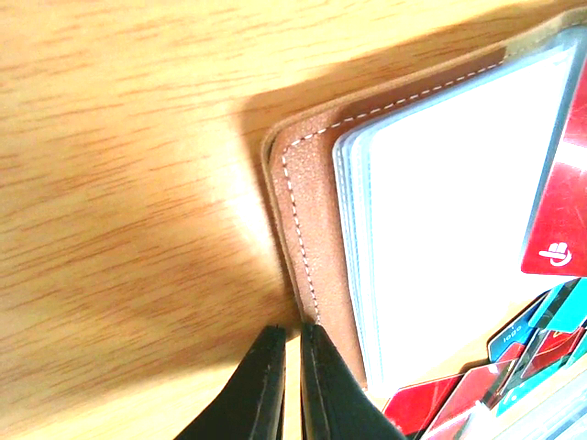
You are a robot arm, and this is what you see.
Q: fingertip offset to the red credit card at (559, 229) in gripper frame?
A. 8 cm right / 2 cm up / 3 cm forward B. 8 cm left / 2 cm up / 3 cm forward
A.
